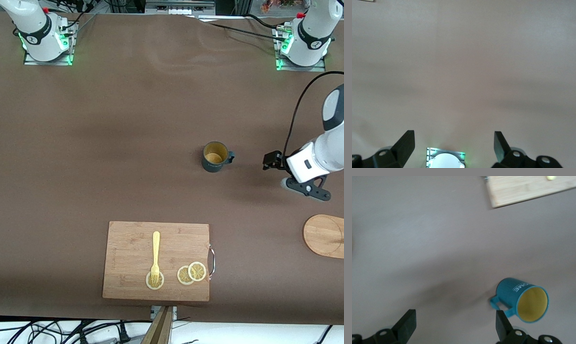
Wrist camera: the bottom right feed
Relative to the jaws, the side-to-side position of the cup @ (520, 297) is 12.4 cm right.
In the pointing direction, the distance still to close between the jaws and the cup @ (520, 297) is 11.3 cm.
